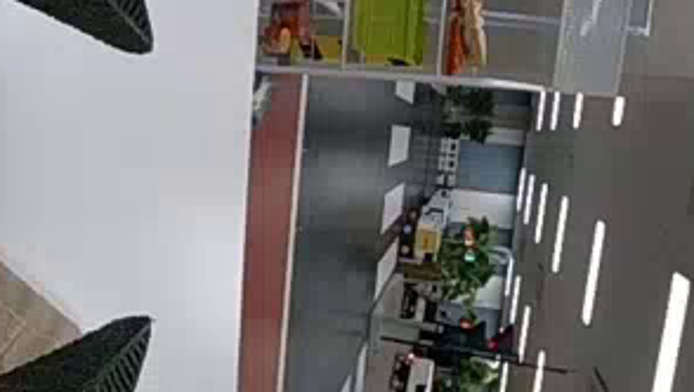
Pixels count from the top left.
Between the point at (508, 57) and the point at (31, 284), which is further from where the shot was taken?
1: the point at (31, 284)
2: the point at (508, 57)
2
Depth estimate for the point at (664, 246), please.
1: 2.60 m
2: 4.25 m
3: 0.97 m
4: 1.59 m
2
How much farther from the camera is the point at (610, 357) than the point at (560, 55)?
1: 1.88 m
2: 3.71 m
2
